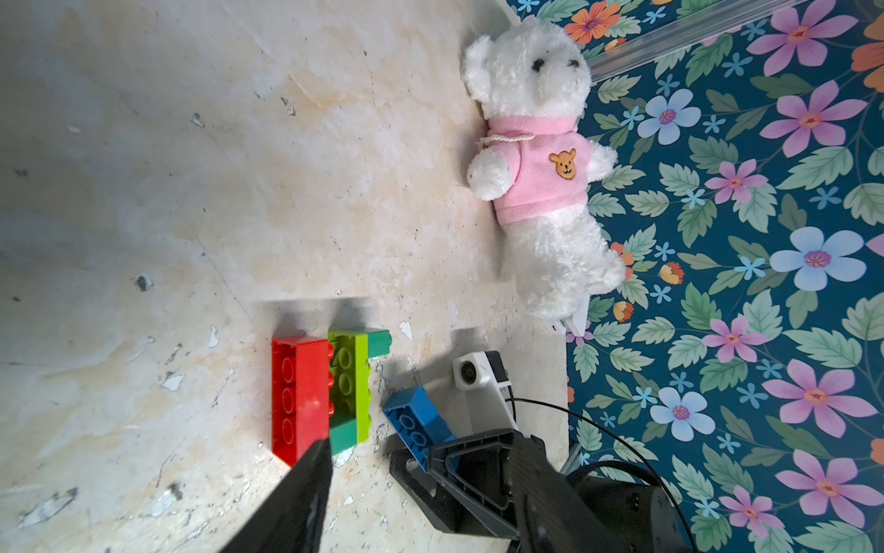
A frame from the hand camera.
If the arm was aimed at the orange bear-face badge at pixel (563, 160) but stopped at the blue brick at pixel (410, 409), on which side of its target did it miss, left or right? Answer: left
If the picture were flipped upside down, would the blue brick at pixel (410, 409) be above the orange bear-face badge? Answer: yes
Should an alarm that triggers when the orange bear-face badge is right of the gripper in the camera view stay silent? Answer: no
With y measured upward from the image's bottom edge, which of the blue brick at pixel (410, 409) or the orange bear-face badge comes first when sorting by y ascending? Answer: the blue brick
